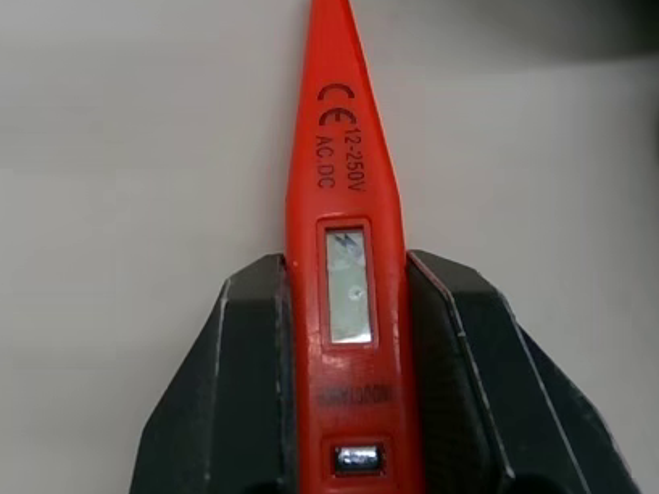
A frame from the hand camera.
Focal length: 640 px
**How far away from the viewer does the orange voltage tester pen at 344,197 sit in centimeters? Reply in plain English.**
I'd say 9.3 cm.

**Guess how far the spot at 239,245 is from the lens. Use centimeters. Reply in plain English.**
Estimated at 10.5 cm.

**Depth of the spot at 621,184 from the viewer in centimeters? Reply in plain English.**
Looks like 10.9 cm.

**Could you estimate how far the spot at 622,192 is from the camera in centimeters? Reply in plain English.**
10.9 cm from the camera.

**the depth at the spot at 344,81 in centimeters? Reply in plain English.**
Roughly 10.1 cm from the viewpoint.

**Would the spot at 179,213 be more than 5.2 cm from the camera in this shot? (yes/no)**
Yes

**camera to the spot at 344,15 distance pls
Use centimeters. Reply in plain English.**
Looks like 10.6 cm.

